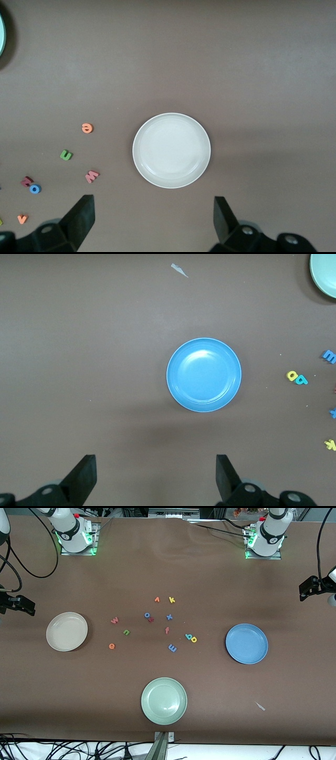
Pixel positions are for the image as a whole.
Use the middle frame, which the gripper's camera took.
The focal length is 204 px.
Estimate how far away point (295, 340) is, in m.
0.545
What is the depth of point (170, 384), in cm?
54.4
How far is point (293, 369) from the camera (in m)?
0.553
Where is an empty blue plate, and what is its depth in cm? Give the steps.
Position in the image: (204, 374)
Edge pixels: (177, 348), (230, 401)
Apparent size = sqrt((230 - 177)^2 + (401 - 348)^2) = 75 px
Physical size: about 19.9 cm
Distance = focal length * physical size / apparent size = 204 * 19.9 / 75 = 54.1 cm
